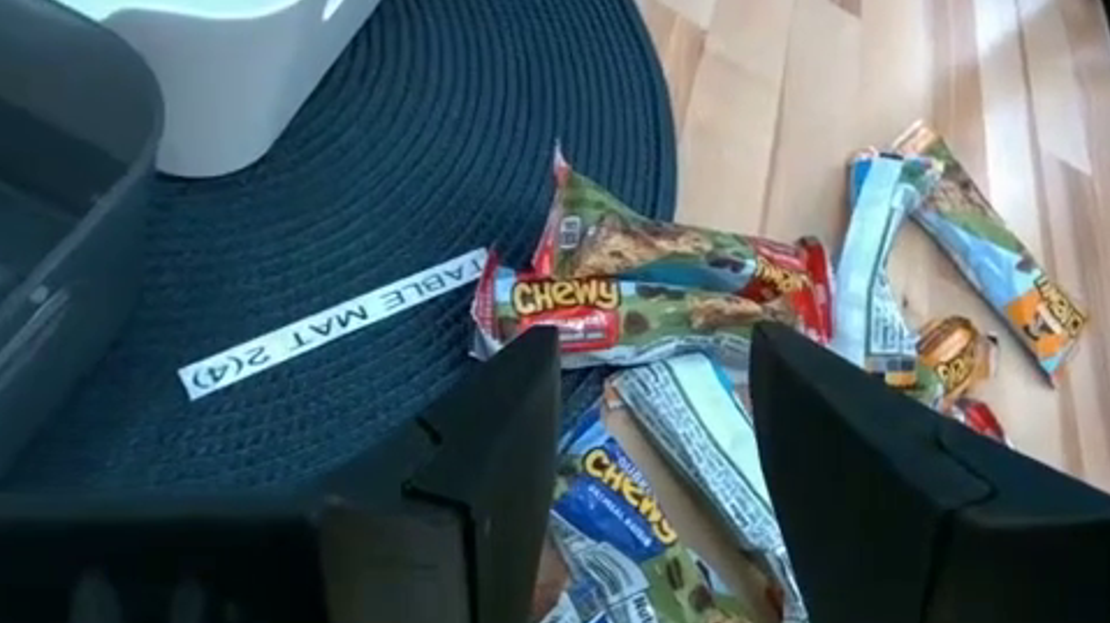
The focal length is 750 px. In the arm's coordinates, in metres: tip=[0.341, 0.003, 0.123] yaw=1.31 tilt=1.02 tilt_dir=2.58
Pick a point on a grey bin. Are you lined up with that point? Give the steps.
Grey bin: pixel (1, 96)
Where the gripper would land if it went straight down: (433, 540)
Offset right in the picture ≈ -0.129 m
Offset up in the picture ≈ 0.087 m
Picture right, in the arm's axes = (cos(yaw), sin(yaw)) = (cos(1.31), sin(1.31)) = (0.258, 0.966)
Picture up, in the arm's axes = (-sin(yaw), cos(yaw)) = (-0.966, 0.258)
Move = offset right × picture right + offset up × picture up = -0.129 × (0.258, 0.966) + 0.087 × (-0.966, 0.258) = (-0.117, -0.102) m
Target = tip + move = (0.341, 0.003) + (-0.117, -0.102) = (0.224, -0.099) m
Length of the move = √((-0.117)² + (-0.102)²) = 0.155 m
Lined up (within 0.02 m)? 0.155 ≥ 0.02, so no
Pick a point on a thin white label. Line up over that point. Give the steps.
Thin white label: pixel (253, 357)
Where the gripper would land if it went straight down: (433, 540)
Offset right in the picture ≈ -0.056 m
Offset up in the picture ≈ 0.042 m
Picture right, in the arm's axes = (cos(yaw), sin(yaw)) = (cos(1.31), sin(1.31)) = (0.258, 0.966)
Picture up, in the arm's axes = (-sin(yaw), cos(yaw)) = (-0.966, 0.258)
Move = offset right × picture right + offset up × picture up = -0.056 × (0.258, 0.966) + 0.042 × (-0.966, 0.258) = (-0.055, -0.043) m
Target = tip + move = (0.341, 0.003) + (-0.055, -0.043) = (0.286, -0.040) m
Length of the move = √((-0.055)² + (-0.043)²) = 0.070 m
Lined up before the move (within 0.02 m)? 0.070 ≥ 0.02, so no
